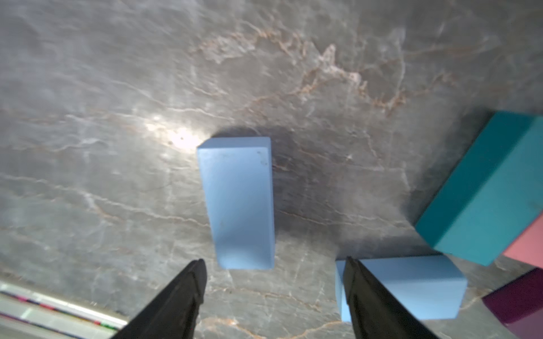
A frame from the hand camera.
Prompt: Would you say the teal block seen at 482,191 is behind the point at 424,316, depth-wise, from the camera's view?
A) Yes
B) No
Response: B) No

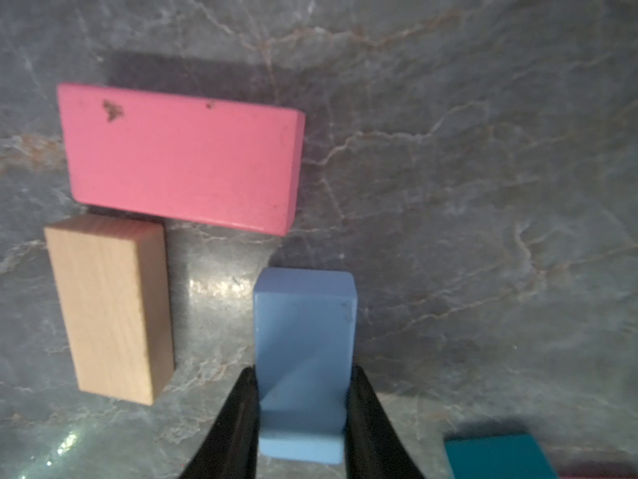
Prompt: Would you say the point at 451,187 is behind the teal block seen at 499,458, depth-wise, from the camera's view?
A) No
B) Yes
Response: A) No

